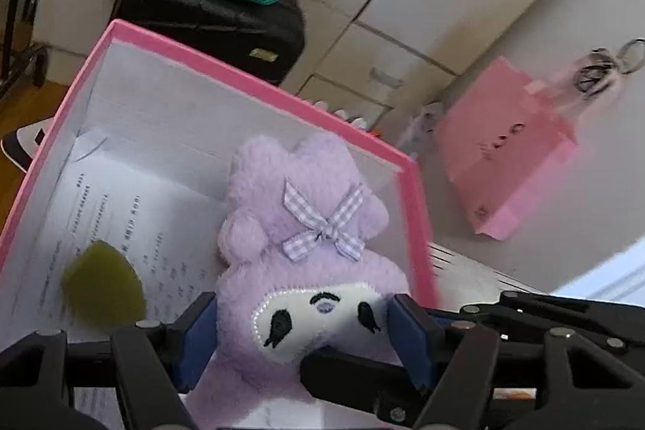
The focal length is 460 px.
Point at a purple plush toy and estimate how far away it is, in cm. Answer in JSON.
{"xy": [304, 285], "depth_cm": 14.5}
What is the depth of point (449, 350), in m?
0.105
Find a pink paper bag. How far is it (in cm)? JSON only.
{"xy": [505, 141], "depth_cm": 85.2}
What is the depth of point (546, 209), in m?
0.796
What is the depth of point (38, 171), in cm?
16.2
